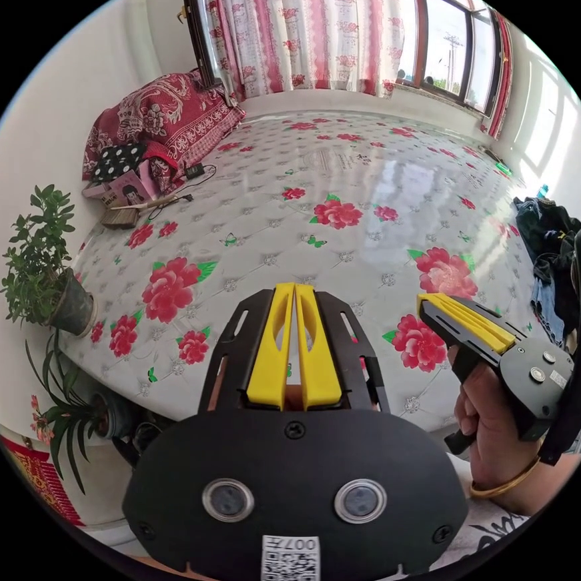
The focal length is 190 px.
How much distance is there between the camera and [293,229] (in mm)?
546

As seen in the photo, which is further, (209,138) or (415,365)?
(209,138)

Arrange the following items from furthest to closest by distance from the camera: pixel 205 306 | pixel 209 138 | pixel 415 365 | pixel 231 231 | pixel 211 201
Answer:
pixel 209 138
pixel 211 201
pixel 231 231
pixel 205 306
pixel 415 365

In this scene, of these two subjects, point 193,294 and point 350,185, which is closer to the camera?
point 193,294

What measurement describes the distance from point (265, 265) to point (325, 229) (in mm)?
209

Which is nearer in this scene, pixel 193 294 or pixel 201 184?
pixel 193 294

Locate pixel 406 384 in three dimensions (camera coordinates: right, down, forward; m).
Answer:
(0.235, 0.196, 0.310)

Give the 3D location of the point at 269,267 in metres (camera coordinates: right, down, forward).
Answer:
(-0.054, -0.062, 0.486)

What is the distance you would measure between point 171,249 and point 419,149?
151.7 cm

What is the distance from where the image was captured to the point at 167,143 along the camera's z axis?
0.66 m

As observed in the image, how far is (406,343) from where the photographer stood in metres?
0.35

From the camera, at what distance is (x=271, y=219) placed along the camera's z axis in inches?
22.70

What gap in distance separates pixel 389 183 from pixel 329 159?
320 millimetres

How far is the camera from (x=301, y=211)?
0.58 m

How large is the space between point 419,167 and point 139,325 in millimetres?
1380

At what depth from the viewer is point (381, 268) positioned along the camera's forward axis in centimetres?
44.8

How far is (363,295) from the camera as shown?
42.1 cm

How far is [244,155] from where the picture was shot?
87.3 centimetres

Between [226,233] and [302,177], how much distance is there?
39.8cm

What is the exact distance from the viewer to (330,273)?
0.46 meters

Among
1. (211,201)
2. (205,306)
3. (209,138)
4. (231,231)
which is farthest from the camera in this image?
(209,138)

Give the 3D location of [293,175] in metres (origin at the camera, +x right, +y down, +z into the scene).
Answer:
(0.010, -0.485, 0.704)

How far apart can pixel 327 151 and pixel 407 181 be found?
1.459ft
